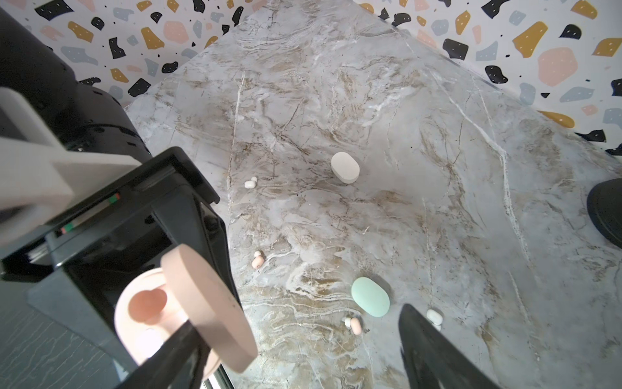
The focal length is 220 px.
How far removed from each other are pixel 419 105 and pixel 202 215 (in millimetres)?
484

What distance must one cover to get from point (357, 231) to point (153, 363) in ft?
1.15

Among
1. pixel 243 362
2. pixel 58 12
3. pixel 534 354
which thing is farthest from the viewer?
pixel 58 12

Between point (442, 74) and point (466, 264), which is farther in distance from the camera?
point (442, 74)

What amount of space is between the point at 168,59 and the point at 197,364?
2.511 feet

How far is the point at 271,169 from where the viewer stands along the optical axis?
44.9cm

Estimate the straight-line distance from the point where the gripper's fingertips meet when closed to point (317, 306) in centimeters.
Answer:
28.8

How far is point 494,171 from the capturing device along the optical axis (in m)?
0.40

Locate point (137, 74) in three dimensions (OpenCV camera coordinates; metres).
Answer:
(-0.462, -0.304, 0.593)

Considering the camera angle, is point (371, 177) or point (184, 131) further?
point (184, 131)

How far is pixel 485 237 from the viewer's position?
14.16 inches

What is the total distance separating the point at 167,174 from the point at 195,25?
68.2 cm

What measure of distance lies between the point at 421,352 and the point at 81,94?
0.795ft

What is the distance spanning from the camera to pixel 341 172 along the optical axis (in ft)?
1.32

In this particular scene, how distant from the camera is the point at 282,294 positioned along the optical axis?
366 mm

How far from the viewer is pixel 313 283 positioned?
36.6cm

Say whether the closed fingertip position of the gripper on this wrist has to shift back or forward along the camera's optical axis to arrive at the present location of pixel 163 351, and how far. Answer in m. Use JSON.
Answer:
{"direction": "back", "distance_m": 0.026}

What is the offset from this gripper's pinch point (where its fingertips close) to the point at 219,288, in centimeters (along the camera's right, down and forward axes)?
(-4.3, -0.5, 1.5)

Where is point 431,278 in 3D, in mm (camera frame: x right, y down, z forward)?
(199, 129, 348)

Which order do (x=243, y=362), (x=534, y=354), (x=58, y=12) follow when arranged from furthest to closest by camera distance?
1. (x=58, y=12)
2. (x=534, y=354)
3. (x=243, y=362)

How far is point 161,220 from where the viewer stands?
11.8 centimetres

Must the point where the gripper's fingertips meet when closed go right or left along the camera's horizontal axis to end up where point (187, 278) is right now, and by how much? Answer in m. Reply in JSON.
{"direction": "left", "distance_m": 0.047}

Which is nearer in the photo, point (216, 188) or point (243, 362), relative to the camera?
point (243, 362)

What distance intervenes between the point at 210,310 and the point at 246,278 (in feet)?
1.04

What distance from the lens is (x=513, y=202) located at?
0.37 m

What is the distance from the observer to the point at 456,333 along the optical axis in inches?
12.63

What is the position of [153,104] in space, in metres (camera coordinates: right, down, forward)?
(-0.388, -0.209, 0.550)
